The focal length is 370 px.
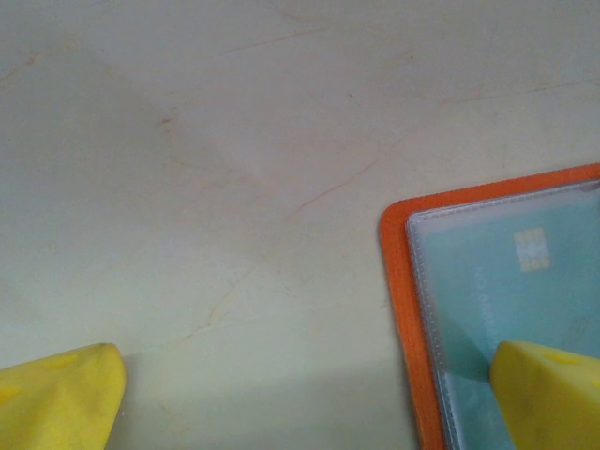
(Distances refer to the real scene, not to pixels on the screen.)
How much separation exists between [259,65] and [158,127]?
0.033 meters

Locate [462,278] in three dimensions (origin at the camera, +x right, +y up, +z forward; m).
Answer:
(0.044, -0.015, 0.099)

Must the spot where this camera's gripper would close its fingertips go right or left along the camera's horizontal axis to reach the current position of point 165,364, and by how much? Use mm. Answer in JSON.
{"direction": "left", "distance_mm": 38}

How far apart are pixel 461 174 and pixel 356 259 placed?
38 millimetres

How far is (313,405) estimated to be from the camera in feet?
0.326

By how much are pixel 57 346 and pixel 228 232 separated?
5.6 cm

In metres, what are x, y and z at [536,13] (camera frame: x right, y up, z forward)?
(0.068, 0.060, 0.104)

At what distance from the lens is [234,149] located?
0.336ft

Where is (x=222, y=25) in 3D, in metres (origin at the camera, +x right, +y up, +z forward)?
(-0.022, 0.056, 0.104)

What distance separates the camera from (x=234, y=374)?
100 millimetres

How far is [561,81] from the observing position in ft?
0.340

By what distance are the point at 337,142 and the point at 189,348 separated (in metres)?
0.069

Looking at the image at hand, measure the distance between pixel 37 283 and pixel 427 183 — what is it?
0.111m

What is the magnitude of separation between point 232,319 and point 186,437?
3.4 cm

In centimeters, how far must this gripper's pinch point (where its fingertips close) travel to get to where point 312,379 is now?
0.9

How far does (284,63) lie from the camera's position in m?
0.104

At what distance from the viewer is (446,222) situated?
0.101 m

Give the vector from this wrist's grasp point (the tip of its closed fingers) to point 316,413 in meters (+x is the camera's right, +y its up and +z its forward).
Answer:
(0.003, -0.016, 0.006)

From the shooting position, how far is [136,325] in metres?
0.100

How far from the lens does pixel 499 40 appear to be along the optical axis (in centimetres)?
10.4

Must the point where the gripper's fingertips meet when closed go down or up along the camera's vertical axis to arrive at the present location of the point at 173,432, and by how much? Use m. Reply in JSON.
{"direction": "down", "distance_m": 0.021}

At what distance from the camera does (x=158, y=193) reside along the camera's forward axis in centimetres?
10.2
